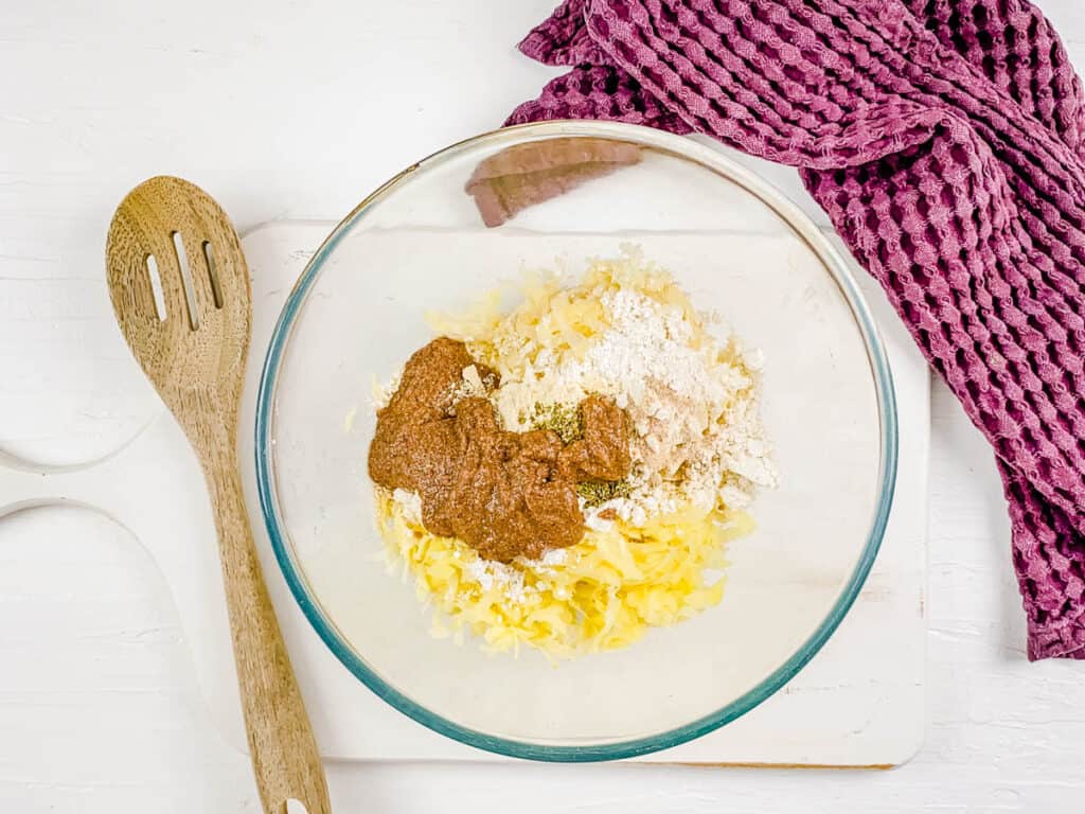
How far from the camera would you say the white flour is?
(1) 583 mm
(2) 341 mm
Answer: 1
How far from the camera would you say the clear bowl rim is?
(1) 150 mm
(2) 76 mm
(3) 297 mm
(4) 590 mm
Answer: 4
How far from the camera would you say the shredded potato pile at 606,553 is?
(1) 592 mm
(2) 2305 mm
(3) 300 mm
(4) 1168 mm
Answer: 1
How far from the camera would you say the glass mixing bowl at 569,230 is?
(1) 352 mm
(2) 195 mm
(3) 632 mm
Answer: 3
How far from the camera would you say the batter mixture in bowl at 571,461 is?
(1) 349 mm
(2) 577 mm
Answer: 2
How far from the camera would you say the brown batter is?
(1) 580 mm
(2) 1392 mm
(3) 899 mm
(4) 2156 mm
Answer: 1
